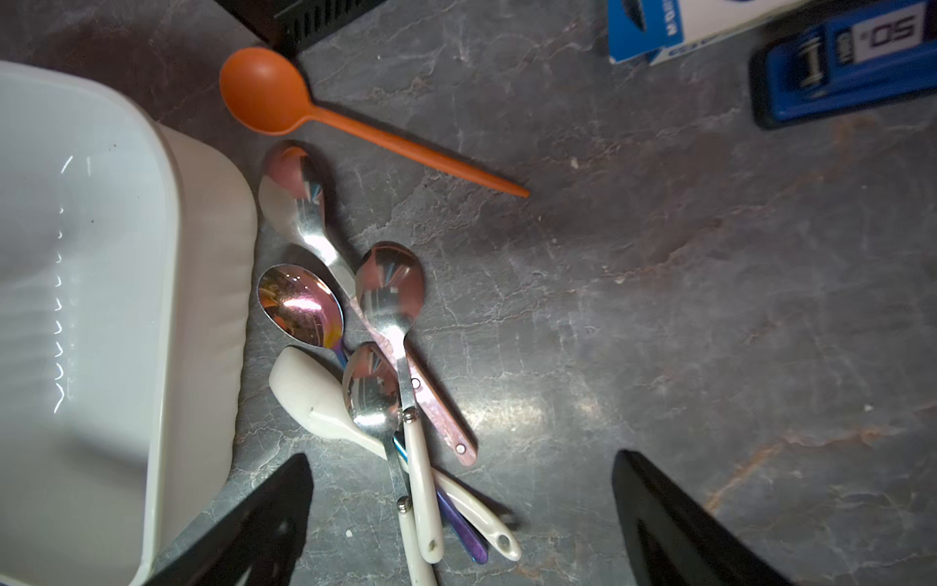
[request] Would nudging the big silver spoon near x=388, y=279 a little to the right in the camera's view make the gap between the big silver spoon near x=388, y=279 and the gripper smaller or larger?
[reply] Smaller
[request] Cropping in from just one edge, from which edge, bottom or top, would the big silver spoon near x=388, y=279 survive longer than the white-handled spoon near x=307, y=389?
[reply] Bottom
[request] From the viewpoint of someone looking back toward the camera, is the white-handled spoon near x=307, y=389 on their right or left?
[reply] Right
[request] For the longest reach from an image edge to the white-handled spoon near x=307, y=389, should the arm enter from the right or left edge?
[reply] Right
